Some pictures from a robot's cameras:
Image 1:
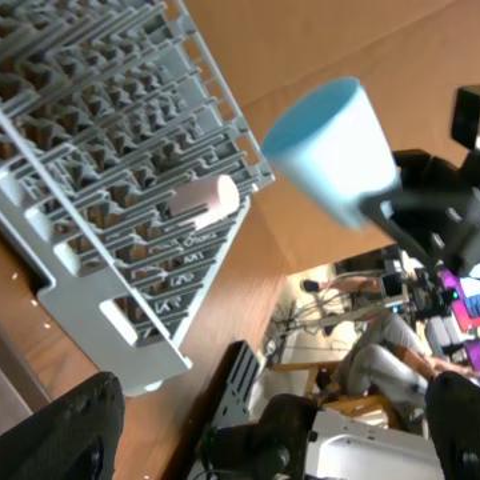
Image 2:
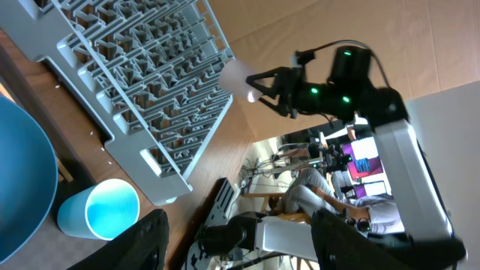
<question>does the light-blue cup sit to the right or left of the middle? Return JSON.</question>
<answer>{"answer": "left"}</answer>
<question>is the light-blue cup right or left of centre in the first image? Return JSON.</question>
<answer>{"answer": "right"}</answer>
